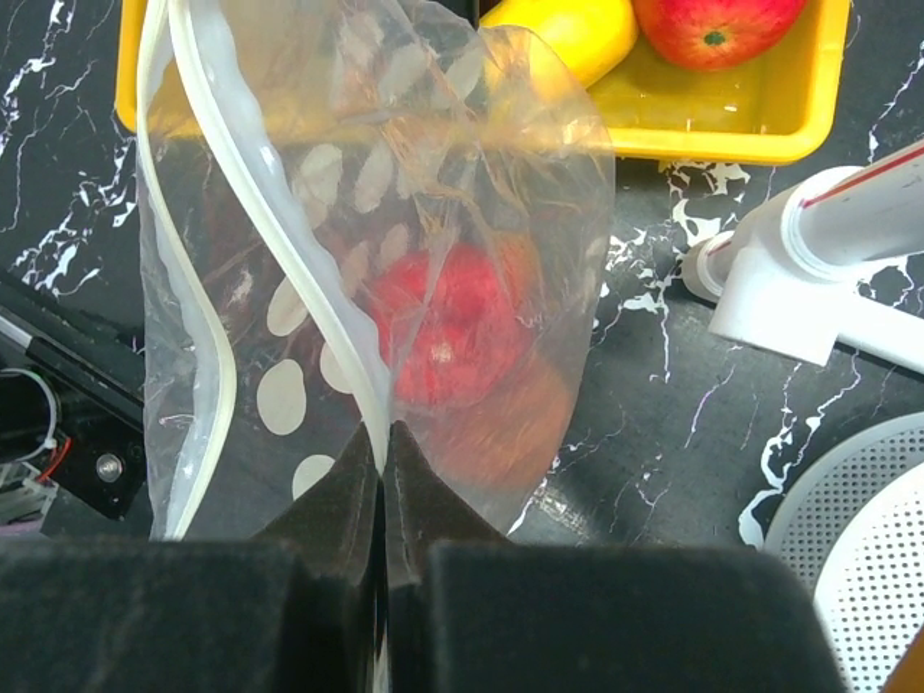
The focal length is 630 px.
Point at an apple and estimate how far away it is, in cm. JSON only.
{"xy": [709, 35], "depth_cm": 29.5}
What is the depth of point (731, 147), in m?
0.29
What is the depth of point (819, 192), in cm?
17.9
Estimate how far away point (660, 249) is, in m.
0.36
